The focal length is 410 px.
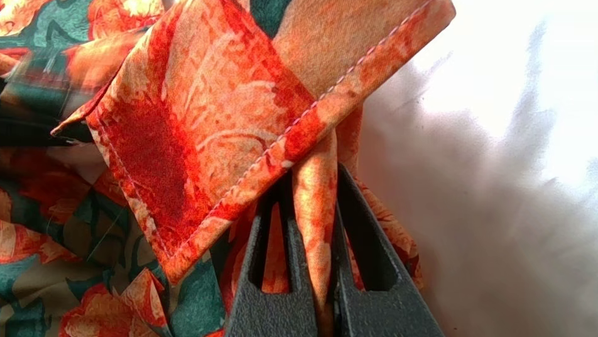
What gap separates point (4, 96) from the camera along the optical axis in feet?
0.660

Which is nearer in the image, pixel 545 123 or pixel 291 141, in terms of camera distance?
pixel 291 141

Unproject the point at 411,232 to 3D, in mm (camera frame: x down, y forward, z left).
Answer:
(33, 209, -56)

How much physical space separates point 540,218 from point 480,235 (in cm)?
2.6

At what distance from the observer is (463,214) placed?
0.663 feet

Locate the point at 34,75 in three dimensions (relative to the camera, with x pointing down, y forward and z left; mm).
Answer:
(-49, 205, 139)

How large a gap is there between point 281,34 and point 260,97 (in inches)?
0.53

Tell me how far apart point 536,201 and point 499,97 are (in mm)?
54

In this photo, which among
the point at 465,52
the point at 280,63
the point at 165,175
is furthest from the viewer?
the point at 465,52

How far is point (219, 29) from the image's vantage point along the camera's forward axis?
0.088 meters

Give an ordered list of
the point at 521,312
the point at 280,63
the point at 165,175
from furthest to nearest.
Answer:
the point at 521,312 → the point at 165,175 → the point at 280,63

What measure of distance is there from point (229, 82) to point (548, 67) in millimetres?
179

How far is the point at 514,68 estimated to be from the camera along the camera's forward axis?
0.208 metres

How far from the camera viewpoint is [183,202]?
104 mm

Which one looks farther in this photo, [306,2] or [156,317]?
[156,317]

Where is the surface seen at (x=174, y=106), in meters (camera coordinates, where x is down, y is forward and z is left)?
(-0.015, 0.099, 0.031)

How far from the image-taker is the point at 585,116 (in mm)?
193

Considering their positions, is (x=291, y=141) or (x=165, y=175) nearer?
(x=291, y=141)

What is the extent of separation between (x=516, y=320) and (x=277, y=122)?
0.163 m

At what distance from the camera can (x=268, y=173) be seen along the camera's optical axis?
0.290 feet

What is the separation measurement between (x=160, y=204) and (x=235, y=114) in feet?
0.128

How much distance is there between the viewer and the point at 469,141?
0.207 meters

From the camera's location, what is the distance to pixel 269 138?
0.086 m
